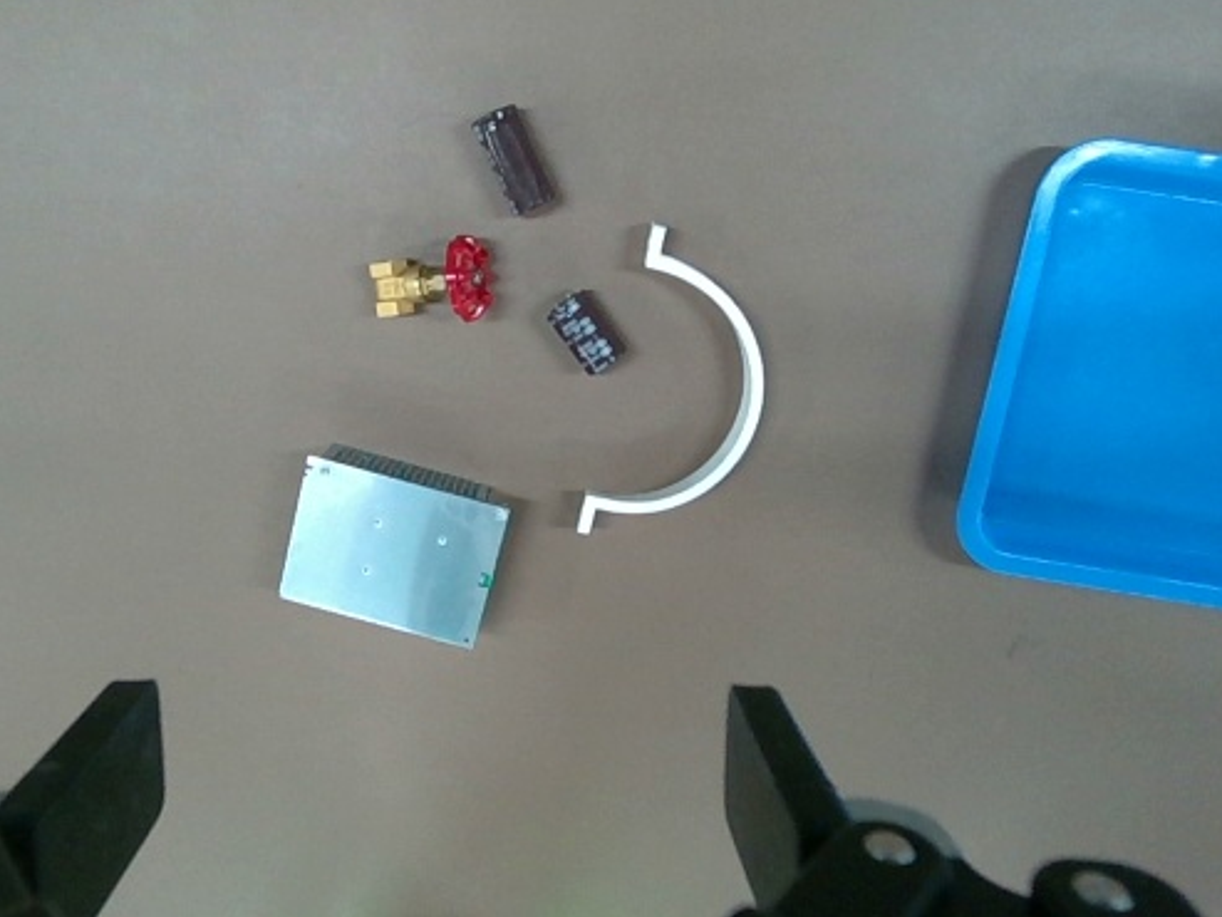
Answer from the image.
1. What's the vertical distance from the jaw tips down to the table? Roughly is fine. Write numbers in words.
Forty-six centimetres.
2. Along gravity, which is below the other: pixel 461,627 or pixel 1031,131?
Pixel 1031,131.
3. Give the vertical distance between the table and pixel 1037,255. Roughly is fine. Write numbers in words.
Three centimetres.
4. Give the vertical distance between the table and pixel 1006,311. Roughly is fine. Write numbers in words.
Two centimetres.
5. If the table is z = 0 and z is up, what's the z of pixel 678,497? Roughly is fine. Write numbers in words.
Two centimetres.
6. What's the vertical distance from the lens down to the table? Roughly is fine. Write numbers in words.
Sixty-one centimetres.
